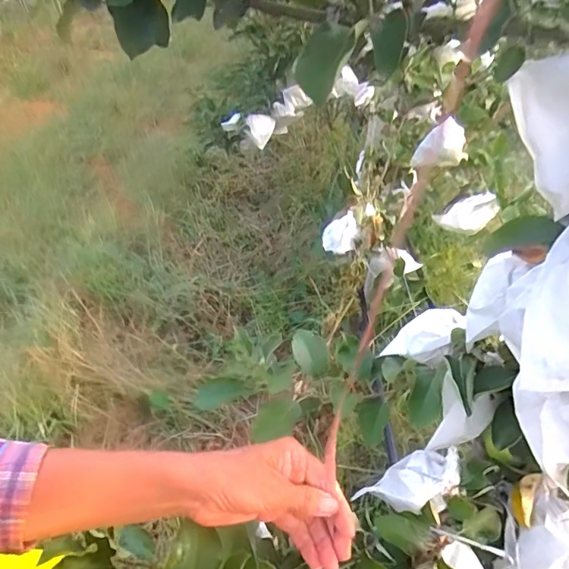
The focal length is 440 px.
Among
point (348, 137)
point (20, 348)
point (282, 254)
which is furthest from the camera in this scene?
point (282, 254)

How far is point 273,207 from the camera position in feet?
8.246

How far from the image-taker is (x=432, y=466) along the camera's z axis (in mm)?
510

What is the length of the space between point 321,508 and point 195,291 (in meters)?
1.457

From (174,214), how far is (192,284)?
0.499 m

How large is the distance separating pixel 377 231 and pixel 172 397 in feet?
2.682

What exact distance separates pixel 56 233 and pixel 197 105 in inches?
31.92

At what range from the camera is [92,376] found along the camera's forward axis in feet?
4.429

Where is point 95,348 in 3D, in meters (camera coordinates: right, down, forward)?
(-0.643, 0.218, 1.489)

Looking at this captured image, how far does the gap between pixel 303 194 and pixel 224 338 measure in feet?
2.936

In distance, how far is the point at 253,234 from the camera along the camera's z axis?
223.7 cm

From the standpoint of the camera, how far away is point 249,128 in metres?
1.761

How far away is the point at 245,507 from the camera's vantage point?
339 mm

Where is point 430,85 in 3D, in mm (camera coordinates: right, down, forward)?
(368, -502, 1101)

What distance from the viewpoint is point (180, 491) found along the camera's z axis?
0.332 metres

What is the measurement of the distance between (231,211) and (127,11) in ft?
7.025

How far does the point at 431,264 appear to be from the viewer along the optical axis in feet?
4.601

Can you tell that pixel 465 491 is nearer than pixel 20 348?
Yes

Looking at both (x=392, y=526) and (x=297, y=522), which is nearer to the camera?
(x=297, y=522)

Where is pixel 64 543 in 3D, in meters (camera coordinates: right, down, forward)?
(-0.259, 0.305, 0.514)

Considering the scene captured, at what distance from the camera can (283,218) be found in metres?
2.255

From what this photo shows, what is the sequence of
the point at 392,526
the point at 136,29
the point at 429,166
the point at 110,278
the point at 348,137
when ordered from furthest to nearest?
the point at 348,137
the point at 110,278
the point at 429,166
the point at 392,526
the point at 136,29

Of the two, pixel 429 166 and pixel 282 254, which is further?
pixel 282 254
